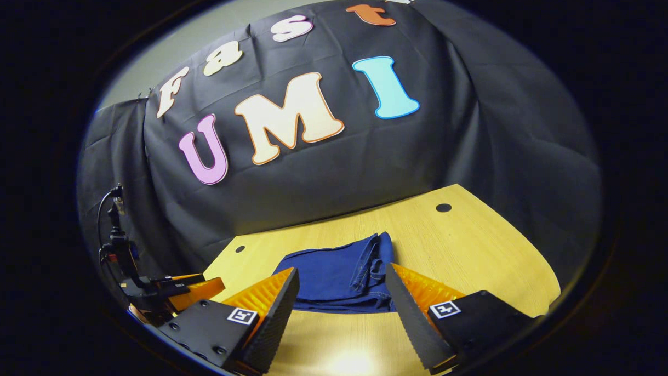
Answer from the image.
Query: how far away is pixel 320,291 from the jeans @ 339,278
Options: 3cm | 6cm
Result: 6cm
Query: I need the actual distance from pixel 471,283 to pixel 386,295, not the on-screen one.
Options: 27cm | 14cm | 19cm | 10cm
Result: 19cm
Query: If I'm looking through this camera, how far away is pixel 250,149?
Options: 29cm | 62cm
Result: 62cm
Query: Report the depth value at the jeans @ 339,278.
Options: 8cm | 16cm | 71cm | 34cm
Result: 34cm
Query: Please determine how far apart pixel 375,284 and pixel 325,115 are.
Options: 42cm | 59cm | 83cm | 117cm
Result: 59cm
